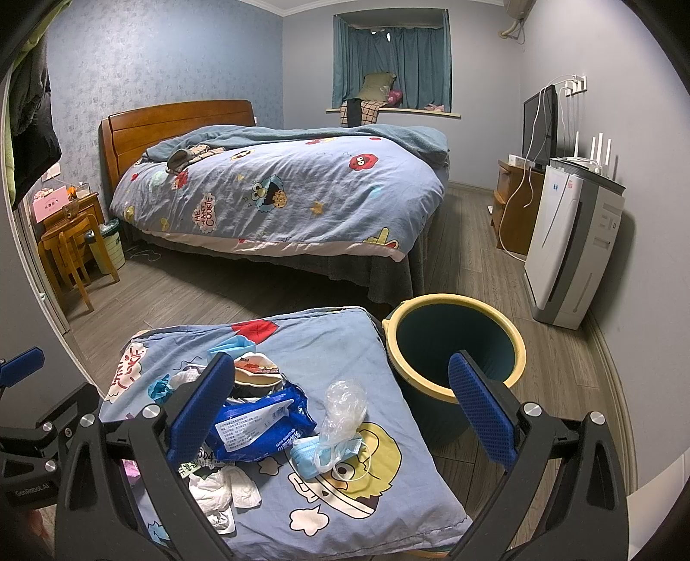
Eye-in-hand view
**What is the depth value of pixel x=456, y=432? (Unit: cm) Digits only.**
44.9

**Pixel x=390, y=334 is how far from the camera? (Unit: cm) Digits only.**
43.4

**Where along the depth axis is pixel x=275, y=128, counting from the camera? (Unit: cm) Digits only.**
309.5

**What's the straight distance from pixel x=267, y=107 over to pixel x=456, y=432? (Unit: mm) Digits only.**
3685

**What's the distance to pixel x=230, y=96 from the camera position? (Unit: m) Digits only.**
2.210

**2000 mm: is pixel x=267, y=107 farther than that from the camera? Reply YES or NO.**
YES.

